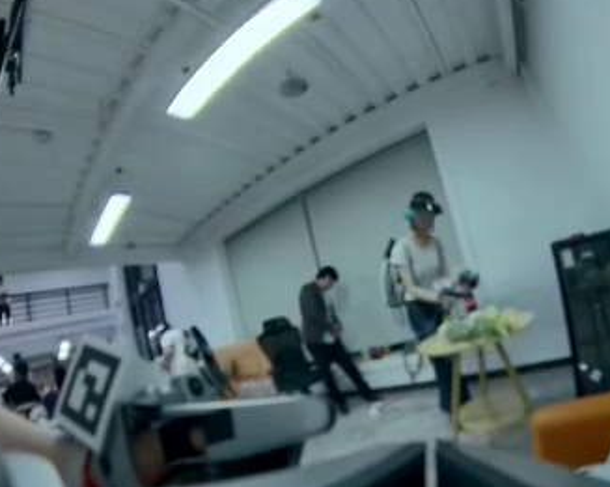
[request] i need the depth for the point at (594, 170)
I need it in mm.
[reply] Depth: 1106 millimeters.
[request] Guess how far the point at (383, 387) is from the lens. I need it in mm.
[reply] Maybe 2578 millimeters.
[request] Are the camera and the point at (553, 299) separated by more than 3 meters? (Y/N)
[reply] N
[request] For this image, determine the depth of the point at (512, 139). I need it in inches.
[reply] Somewhere near 77.3 inches.
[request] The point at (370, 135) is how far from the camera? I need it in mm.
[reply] I'd say 2908 millimeters.
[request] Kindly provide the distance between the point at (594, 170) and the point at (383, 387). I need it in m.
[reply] 2.669 meters
